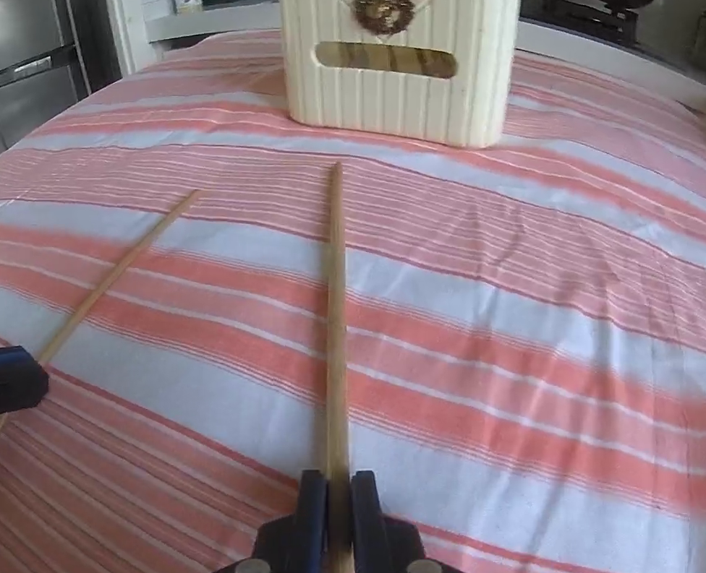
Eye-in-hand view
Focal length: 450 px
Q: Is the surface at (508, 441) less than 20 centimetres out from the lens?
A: Yep.
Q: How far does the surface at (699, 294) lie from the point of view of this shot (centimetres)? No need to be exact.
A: 19 centimetres, roughly.
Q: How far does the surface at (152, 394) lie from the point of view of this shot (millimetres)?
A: It's about 141 millimetres away.
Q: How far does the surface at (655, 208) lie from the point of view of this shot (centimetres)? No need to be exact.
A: Somewhere near 25 centimetres.
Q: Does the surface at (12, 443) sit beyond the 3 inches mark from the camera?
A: Yep.
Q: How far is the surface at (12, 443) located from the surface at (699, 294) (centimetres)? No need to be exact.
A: It comes to 33 centimetres.
